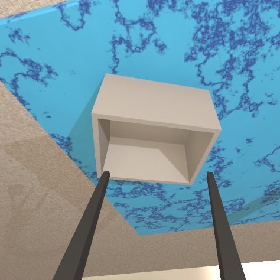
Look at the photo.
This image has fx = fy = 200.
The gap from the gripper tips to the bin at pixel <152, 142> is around 0.182 m.
